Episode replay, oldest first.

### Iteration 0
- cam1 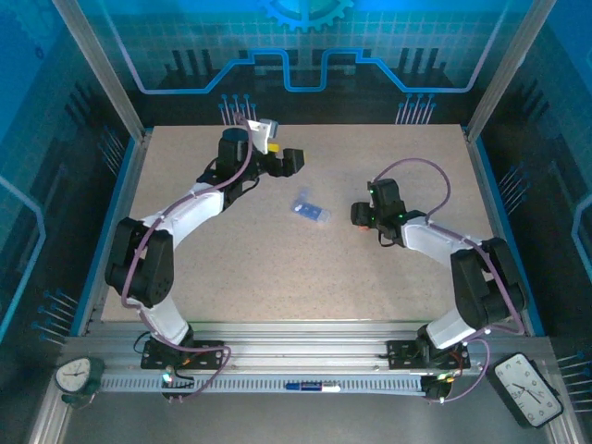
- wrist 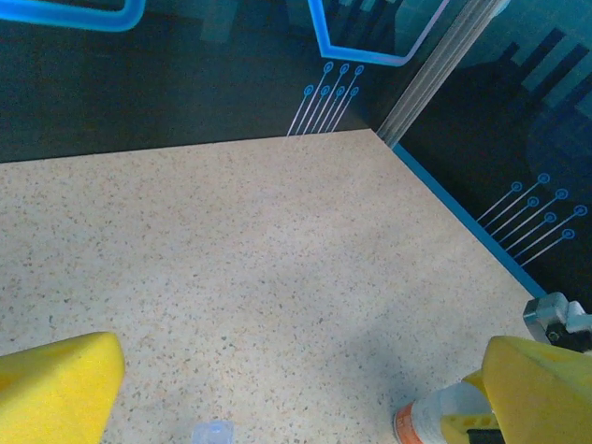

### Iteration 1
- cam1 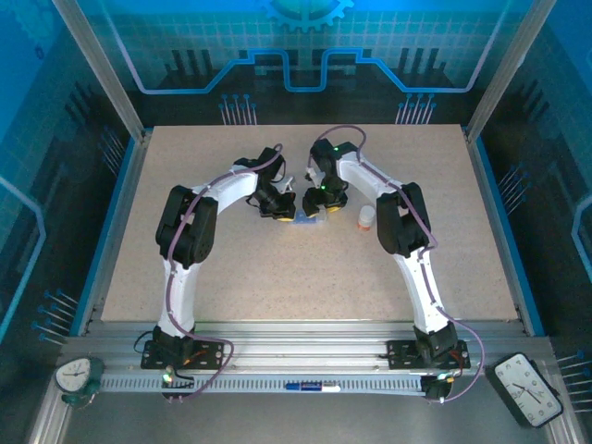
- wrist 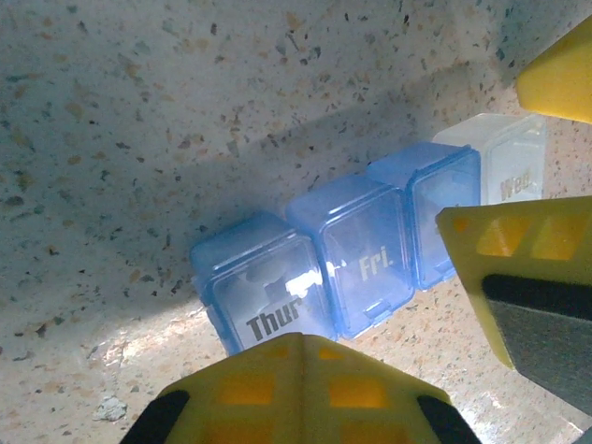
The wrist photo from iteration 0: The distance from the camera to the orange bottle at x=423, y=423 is 31.2 cm.
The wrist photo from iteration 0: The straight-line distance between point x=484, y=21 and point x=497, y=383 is 69.2 cm.
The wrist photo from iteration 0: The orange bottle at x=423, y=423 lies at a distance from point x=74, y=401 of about 31.5 cm.
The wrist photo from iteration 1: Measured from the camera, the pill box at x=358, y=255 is 9.5 cm away.
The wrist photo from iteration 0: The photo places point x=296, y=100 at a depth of 54.8 cm.
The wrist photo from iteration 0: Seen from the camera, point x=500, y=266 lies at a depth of 61.5 cm.
